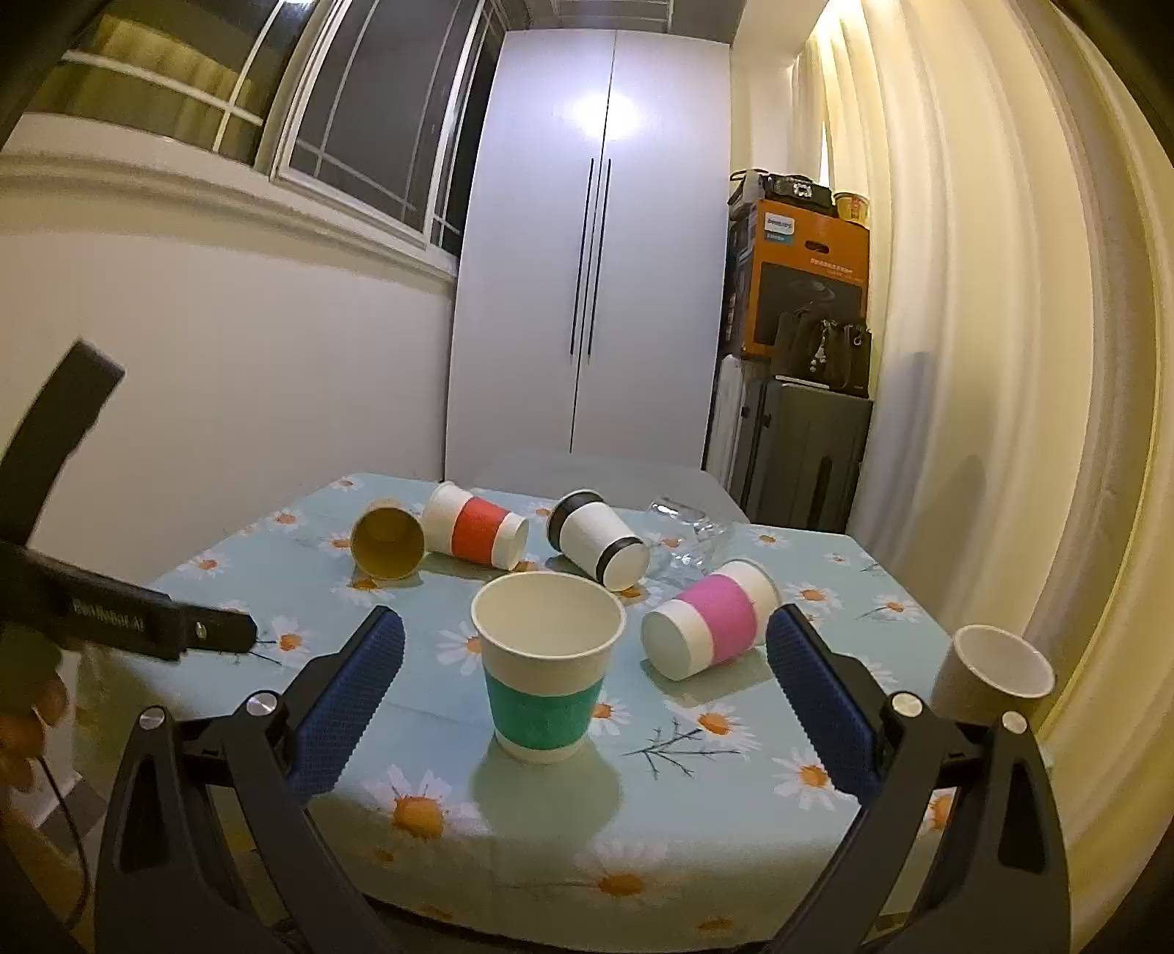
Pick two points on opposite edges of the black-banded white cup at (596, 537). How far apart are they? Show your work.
Physical size ≈ 10.9 cm
Endpoints: (555, 505), (643, 573)
Size in pixels = sqrt((643 - 555)^2 + (573 - 505)^2) = 111 px
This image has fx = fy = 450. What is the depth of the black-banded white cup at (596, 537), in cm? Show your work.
Depth = focal length * physical size / size in pixels = 450 * 10.9 / 111 = 44.2 cm
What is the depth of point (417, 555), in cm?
39.6
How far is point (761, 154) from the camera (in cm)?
142.7
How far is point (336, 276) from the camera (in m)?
0.897
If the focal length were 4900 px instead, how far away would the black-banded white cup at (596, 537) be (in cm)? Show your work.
Depth = focal length * physical size / size in pixels = 4900 * 10.9 / 111 = 481.2 cm
